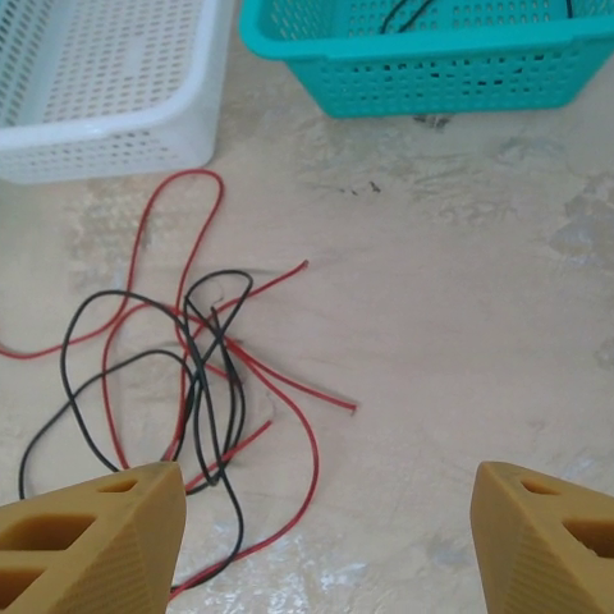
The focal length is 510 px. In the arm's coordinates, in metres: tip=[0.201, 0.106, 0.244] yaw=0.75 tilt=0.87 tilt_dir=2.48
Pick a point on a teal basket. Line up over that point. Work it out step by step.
Teal basket: pixel (475, 54)
Where the gripper would land: (404, 502)
Offset right in the image: about 0.062 m
Offset up in the image: about 0.253 m
Image right, in the arm's axes = (cos(yaw), sin(yaw)) = (cos(0.75), sin(0.75)) = (0.732, 0.682)
Image up, in the arm's axes = (-sin(yaw), cos(yaw)) = (-0.682, 0.732)
Move = offset right * image right + offset up * image up = 0.062 * (0.732, 0.682) + 0.253 * (-0.682, 0.732) = (-0.127, 0.227) m
Goal = tip + move = (0.201, 0.106) + (-0.127, 0.227) = (0.074, 0.333) m
Length of the move = sqrt((-0.127)^2 + 0.227^2) = 0.260 m
Lined up already (within 0.02 m)? 0.260 >= 0.02, so no
